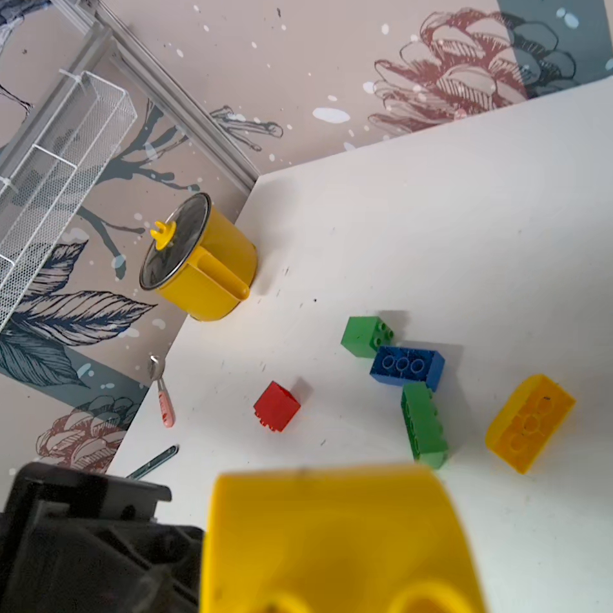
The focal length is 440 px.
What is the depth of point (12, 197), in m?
0.641
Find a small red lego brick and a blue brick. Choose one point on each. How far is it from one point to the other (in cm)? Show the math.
Small red lego brick: pixel (277, 406), depth ~ 49.8 cm
Blue brick: pixel (402, 366), depth ~ 41.9 cm
Offset across the image ~ 12.9 cm
Depth offset = 49.8 - 41.9 = 7.9 cm
Total distance = sqrt(offset across the image**2 + depth offset**2) = sqrt(12.9**2 + 7.9**2) = 15.1 cm
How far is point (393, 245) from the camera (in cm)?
53.1
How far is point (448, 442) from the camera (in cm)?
37.3
